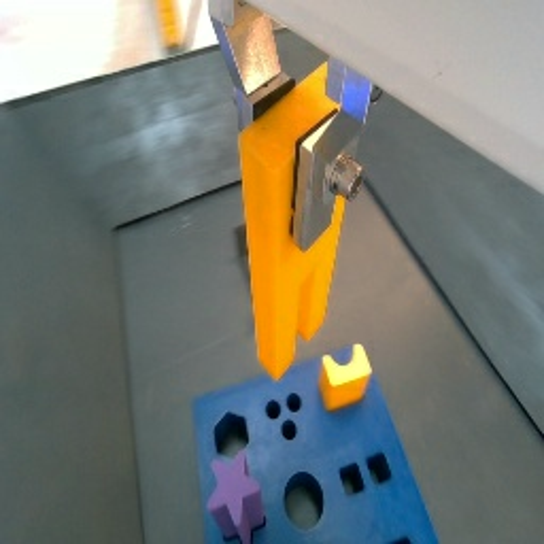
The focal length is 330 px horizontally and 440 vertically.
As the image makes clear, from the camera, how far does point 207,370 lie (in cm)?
48.5

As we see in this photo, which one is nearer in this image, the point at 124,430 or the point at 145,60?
the point at 124,430

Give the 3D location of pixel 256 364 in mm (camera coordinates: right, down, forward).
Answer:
(-14, 99, 488)

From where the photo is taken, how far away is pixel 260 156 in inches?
4.54

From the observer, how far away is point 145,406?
1.511 ft

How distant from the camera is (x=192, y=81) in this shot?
64.5cm

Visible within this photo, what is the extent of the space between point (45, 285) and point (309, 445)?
0.38 meters

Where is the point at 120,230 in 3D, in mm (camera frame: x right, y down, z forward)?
(-276, -62, 627)

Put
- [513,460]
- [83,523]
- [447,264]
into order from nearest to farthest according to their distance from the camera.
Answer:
[83,523]
[513,460]
[447,264]

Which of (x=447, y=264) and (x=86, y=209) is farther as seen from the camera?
(x=86, y=209)

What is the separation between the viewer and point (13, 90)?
63.2cm

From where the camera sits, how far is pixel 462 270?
518 millimetres

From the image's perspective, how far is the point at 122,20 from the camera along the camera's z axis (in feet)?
2.10

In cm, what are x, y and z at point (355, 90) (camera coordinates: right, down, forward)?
(2.9, -4.4, 10.6)

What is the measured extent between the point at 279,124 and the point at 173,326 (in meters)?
0.44

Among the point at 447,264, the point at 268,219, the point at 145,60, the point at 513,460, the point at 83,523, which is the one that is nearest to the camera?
the point at 268,219

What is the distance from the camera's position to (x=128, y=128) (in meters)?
0.62

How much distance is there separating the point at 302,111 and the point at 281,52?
0.64m

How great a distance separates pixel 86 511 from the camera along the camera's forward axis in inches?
13.76

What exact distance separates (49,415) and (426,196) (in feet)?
1.99

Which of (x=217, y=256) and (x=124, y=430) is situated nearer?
(x=124, y=430)

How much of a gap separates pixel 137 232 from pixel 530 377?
64.4cm

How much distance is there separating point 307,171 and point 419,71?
0.05 m
